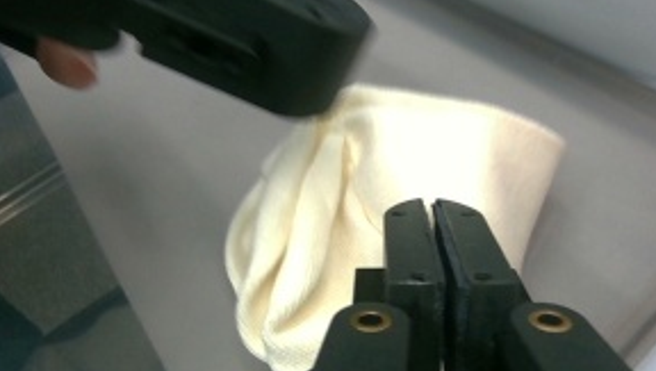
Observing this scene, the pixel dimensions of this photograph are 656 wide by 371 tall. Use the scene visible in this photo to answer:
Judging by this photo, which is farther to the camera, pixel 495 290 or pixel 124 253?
pixel 124 253

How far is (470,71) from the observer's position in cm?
18.9

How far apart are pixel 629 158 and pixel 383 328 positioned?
0.13m

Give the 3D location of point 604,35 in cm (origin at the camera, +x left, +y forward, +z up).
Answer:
(-9.6, 16.4, 5.3)

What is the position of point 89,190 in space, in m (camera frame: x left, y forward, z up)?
(0.091, 0.202, -0.002)

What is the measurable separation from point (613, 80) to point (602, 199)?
5.1cm

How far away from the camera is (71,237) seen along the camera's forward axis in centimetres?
18.8

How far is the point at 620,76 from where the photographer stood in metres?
0.17

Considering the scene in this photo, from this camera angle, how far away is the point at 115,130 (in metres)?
0.22

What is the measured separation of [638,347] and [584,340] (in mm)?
75

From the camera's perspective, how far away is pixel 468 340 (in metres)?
0.07

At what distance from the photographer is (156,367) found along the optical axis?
0.15 meters

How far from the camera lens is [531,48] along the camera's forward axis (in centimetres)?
18.7

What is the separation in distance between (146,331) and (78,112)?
122 millimetres

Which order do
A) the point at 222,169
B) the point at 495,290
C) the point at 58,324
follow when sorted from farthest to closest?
the point at 222,169 > the point at 58,324 > the point at 495,290

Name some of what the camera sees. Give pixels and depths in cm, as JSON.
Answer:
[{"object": "folds", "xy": [358, 165], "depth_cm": 11.3}]

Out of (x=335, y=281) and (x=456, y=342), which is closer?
(x=456, y=342)

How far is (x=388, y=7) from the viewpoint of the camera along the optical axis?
0.746 ft
